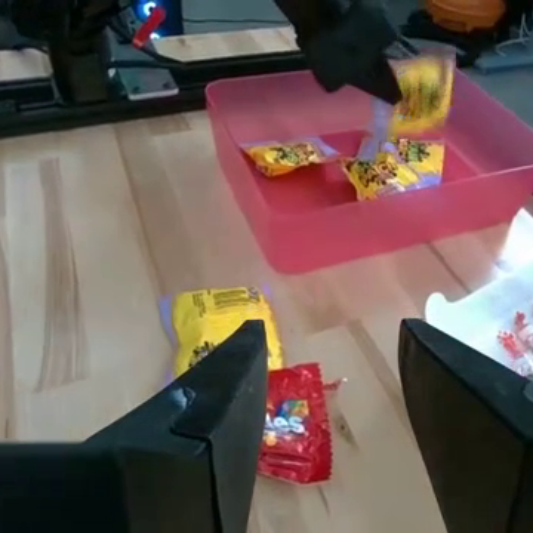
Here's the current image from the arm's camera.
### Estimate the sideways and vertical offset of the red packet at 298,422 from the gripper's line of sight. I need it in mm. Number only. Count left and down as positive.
[11, 119]

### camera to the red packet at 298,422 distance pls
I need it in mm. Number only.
265

